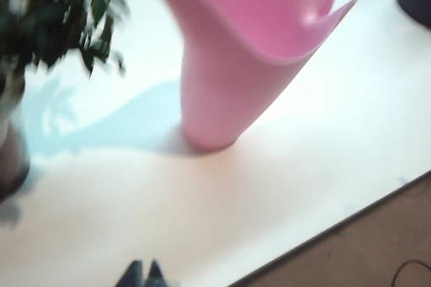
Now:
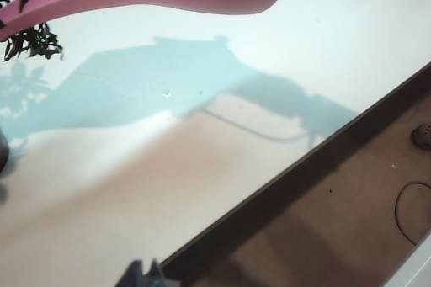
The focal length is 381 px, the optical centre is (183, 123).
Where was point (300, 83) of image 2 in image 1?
[336, 149]
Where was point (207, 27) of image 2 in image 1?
hidden
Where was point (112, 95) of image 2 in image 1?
[143, 127]
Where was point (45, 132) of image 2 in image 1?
[69, 154]
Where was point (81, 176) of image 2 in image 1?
[99, 209]
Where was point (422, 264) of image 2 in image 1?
out of view
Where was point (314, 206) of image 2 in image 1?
[310, 267]
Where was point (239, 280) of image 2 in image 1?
out of view
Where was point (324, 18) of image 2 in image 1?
[365, 86]
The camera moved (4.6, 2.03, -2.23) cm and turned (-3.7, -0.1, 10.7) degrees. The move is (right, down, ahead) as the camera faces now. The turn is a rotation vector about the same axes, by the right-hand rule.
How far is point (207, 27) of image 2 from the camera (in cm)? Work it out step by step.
In image 1: hidden, so can't triangulate
Estimated depth ≈ 64.3 cm
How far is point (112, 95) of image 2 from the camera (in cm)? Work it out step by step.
In image 1: (143, 127)
Lens distortion: small
Corrected for the turn = (143, 127) rotated by (3.7, 0.1, -10.7) degrees = (143, 110)
Shift in x = 143 − 112 = 31 px
Pixels from centre = 143 − 183 = -40 px
Depth = (focal length × move right − pixels from centre × move ahead) / shift = (381 × 4.6 − (-40) × (-2.23)) / 31 = (1752.6 − 89.2) / 31 = 1663.4 / 31 = 53.7 cm
